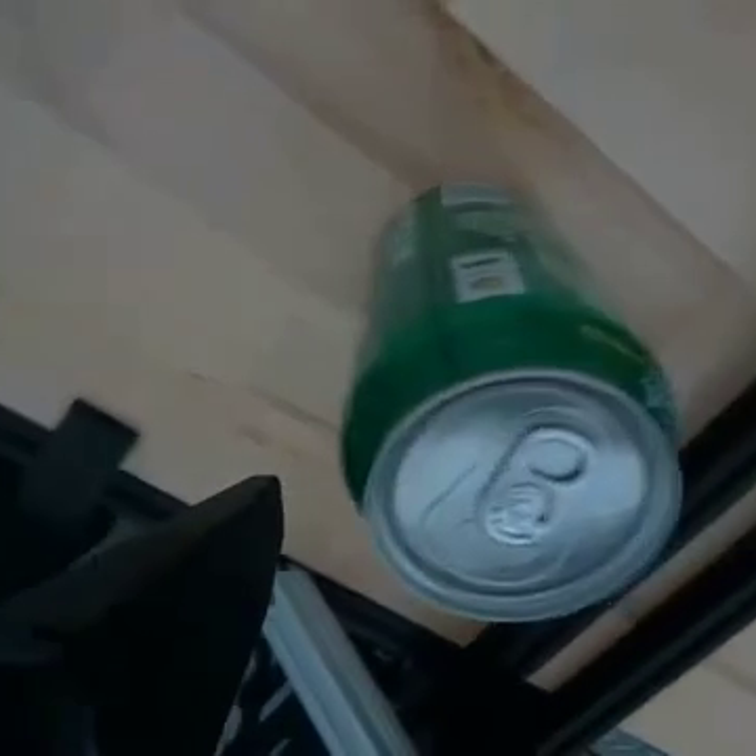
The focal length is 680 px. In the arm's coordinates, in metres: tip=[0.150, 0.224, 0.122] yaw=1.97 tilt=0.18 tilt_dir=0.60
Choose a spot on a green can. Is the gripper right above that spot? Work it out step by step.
Green can: pixel (511, 463)
Going straight down, the gripper lands at: (510, 477)
Error right in the picture: about 0.000 m
Error up in the picture: about 0.002 m
Picture right, in the arm's axes = (cos(yaw), sin(yaw)) = (cos(1.97), sin(1.97)) = (-0.389, 0.921)
Picture up, in the arm's axes = (-sin(yaw), cos(yaw)) = (-0.921, -0.389)
Move = error right * picture right + error up * picture up = 0.000 * (-0.389, 0.921) + 0.002 * (-0.921, -0.389) = (-0.002, -0.001) m
Target = tip + move = (0.150, 0.224) + (-0.002, -0.001) = (0.148, 0.223) m
Length of the move = sqrt((-0.002)^2 + (-0.001)^2) = 0.002 m
Lined up (within 0.02 m)? 0.002 < 0.02, so yes
